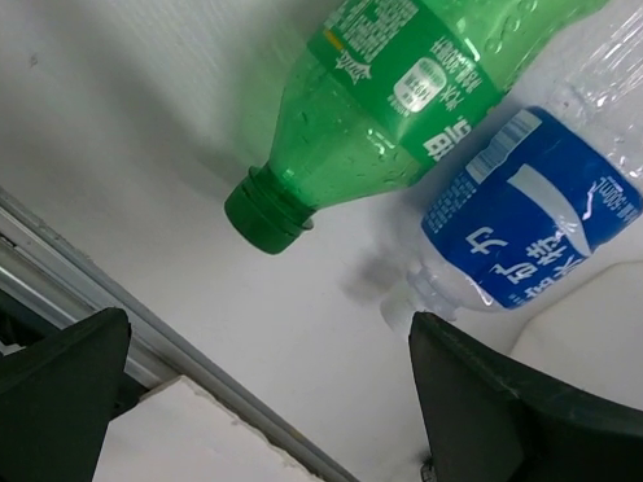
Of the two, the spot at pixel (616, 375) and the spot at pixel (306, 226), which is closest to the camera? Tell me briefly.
Pretty sure it's the spot at pixel (306, 226).
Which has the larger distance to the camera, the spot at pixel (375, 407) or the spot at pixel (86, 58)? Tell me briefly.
That's the spot at pixel (375, 407).
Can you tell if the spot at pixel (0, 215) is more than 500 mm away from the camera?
No.
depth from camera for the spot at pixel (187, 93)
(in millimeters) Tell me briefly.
The camera is 192 mm from the spot at pixel (187, 93).
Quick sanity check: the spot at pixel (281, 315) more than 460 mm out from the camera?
No.
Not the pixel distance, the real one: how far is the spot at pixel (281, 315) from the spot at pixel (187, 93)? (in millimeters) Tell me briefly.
They're about 132 mm apart.
